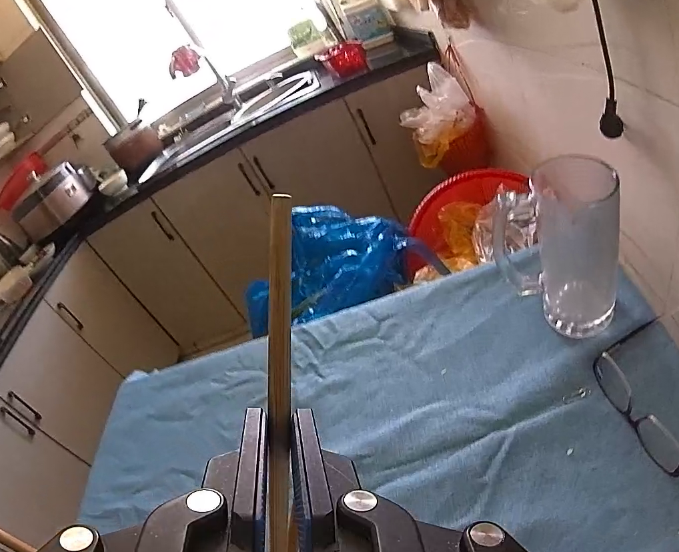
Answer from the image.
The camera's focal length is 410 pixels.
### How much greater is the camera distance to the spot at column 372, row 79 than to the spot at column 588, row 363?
83.4 cm

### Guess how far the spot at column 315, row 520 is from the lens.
7.2 cm

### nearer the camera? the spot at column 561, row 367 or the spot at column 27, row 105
the spot at column 561, row 367

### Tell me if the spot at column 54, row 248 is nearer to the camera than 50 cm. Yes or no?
no

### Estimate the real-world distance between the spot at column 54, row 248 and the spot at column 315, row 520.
157.0 cm

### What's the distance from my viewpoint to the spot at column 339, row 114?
121.6 cm

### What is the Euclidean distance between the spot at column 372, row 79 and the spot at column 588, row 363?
107.9 cm

